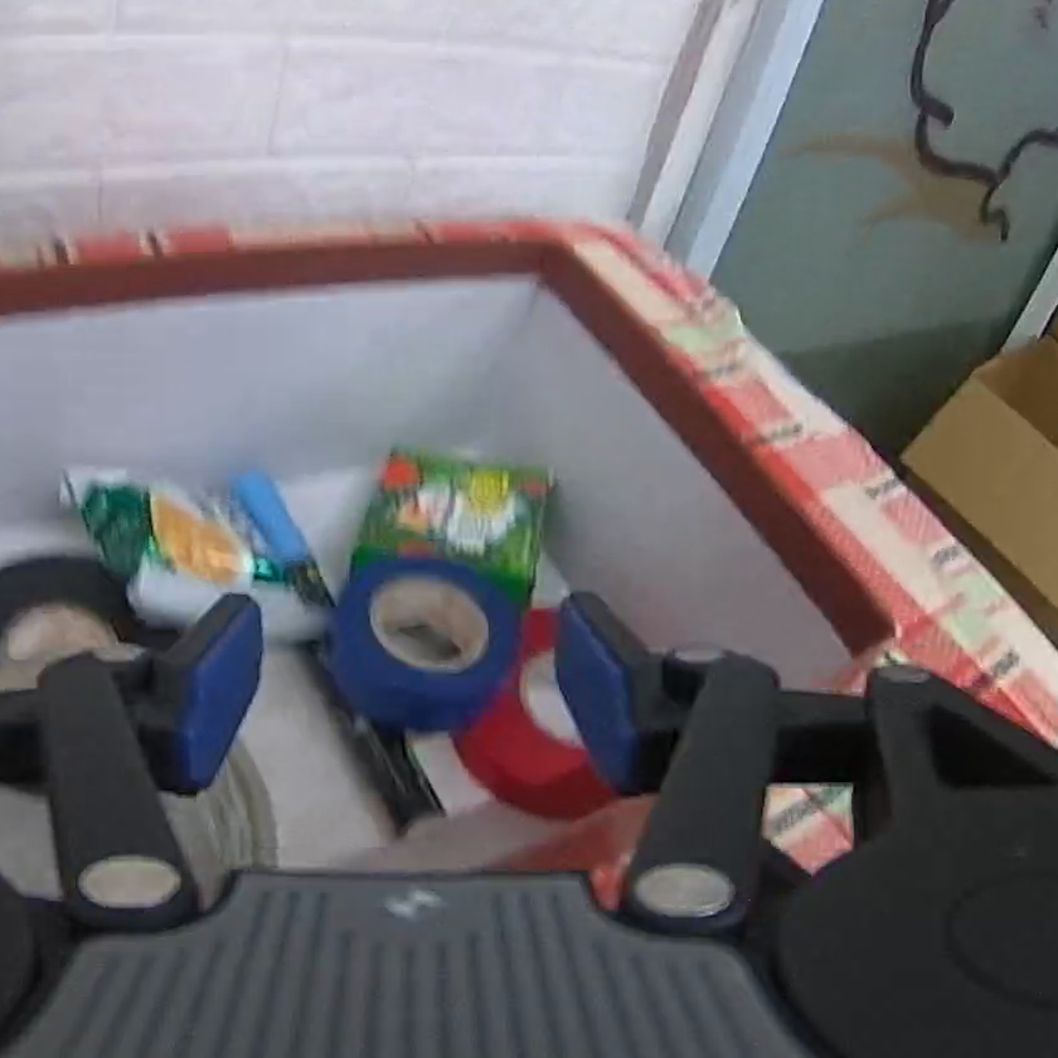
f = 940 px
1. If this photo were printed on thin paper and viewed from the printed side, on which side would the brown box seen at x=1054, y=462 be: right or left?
right
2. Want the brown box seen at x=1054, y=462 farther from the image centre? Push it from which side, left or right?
left
